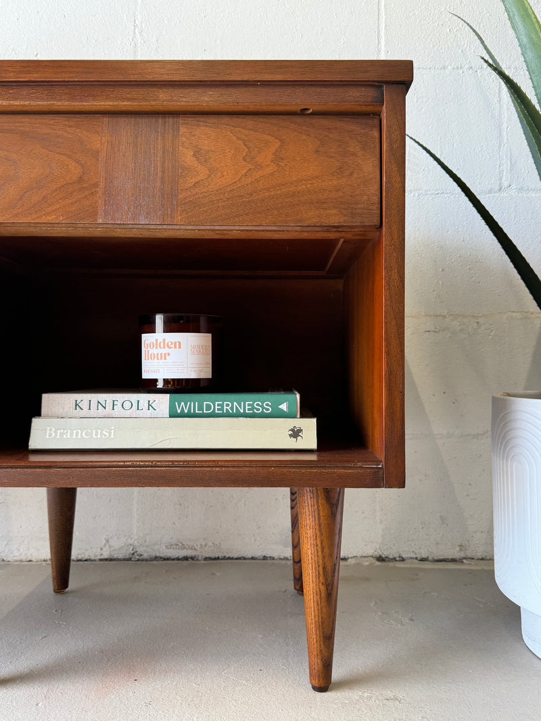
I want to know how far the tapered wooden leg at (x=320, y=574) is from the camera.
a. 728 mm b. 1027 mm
a.

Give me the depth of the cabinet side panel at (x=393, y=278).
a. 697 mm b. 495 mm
a.

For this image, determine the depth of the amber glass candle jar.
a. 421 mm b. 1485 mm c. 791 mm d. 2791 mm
c.

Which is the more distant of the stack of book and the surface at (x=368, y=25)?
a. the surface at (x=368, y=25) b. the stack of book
a.

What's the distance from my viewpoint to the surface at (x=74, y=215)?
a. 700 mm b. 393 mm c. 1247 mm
a.

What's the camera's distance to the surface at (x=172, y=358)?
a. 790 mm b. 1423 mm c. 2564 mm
a.

